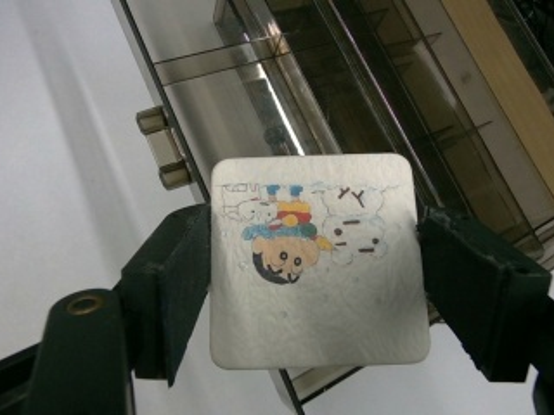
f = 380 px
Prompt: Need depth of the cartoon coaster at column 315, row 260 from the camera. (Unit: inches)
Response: 3.6

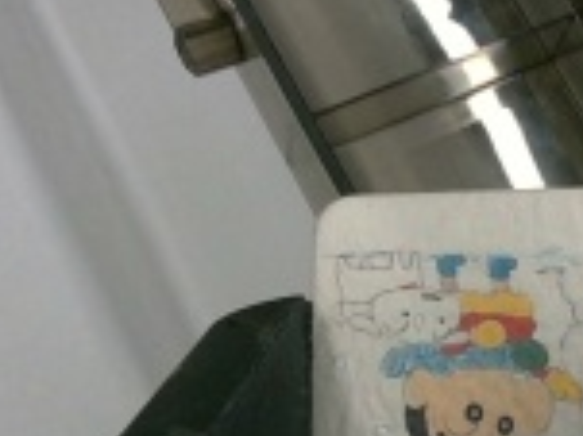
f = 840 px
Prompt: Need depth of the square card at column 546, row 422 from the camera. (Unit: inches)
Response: 3.4

